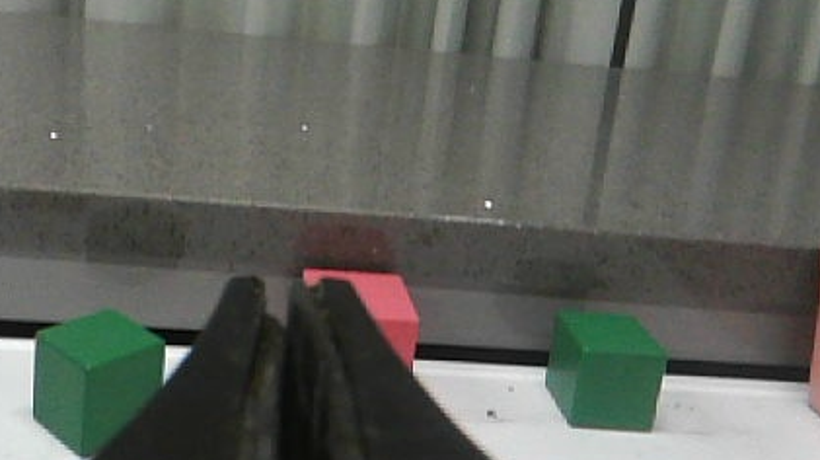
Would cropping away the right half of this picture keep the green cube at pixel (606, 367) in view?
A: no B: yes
A
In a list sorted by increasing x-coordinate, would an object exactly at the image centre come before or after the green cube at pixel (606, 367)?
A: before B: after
A
